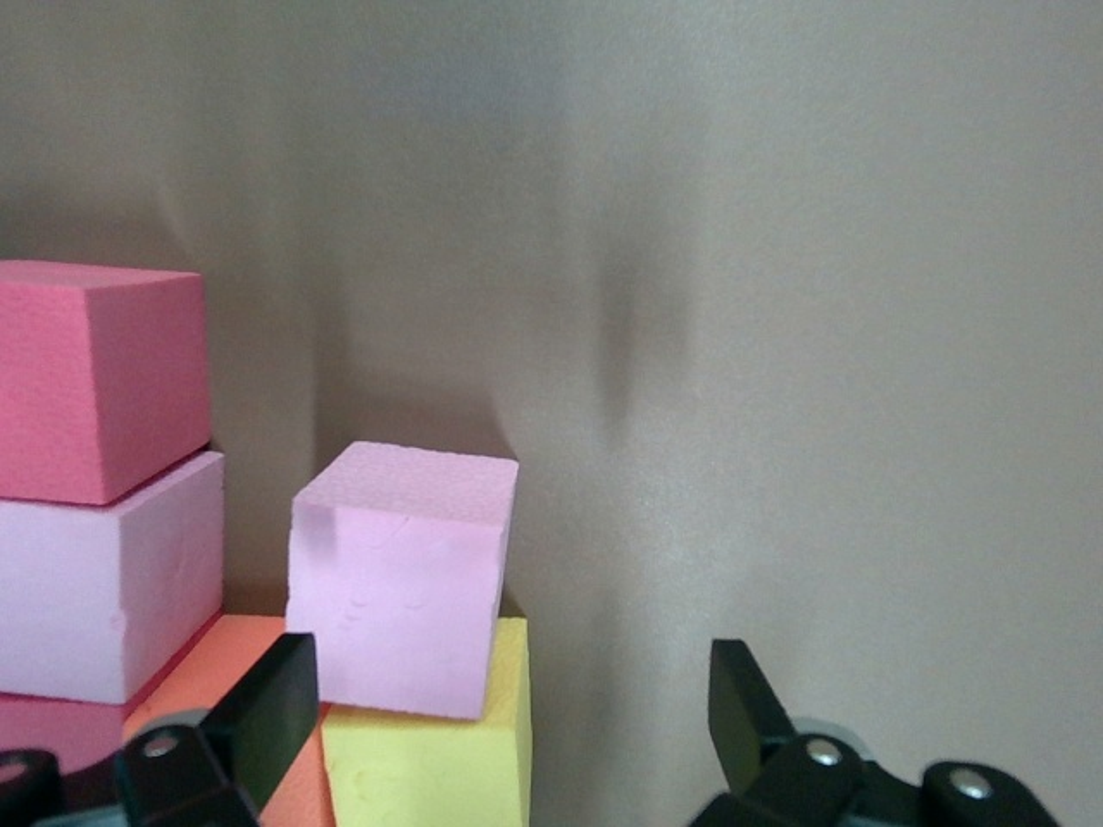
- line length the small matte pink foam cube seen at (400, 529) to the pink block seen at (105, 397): 9 cm
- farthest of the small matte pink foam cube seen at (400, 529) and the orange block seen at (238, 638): The orange block
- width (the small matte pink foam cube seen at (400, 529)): 5 cm
